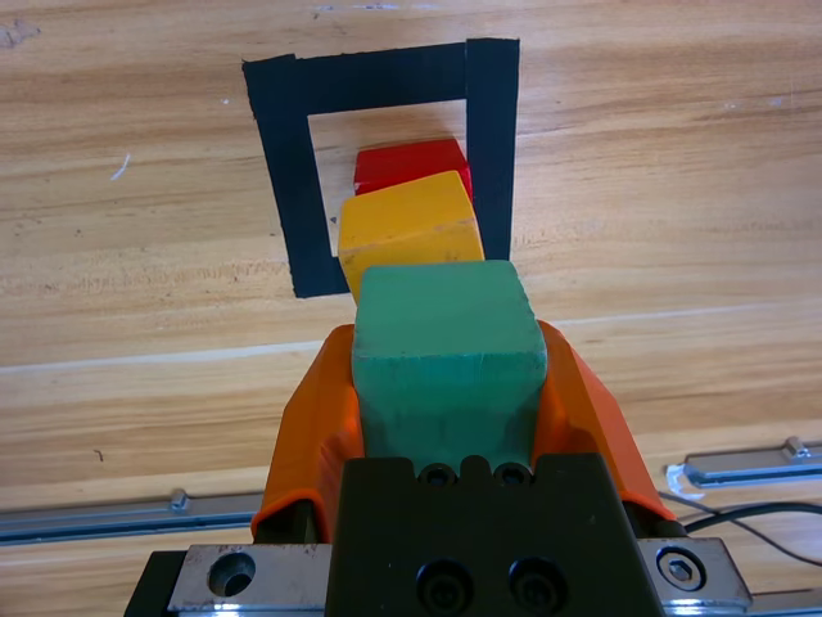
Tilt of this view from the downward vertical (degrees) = 34
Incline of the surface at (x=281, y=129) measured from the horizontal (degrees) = 0
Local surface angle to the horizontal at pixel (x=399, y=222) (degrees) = 84
